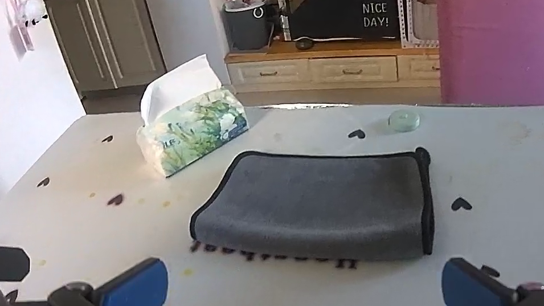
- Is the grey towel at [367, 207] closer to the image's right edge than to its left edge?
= yes
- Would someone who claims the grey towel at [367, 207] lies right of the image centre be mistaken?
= no
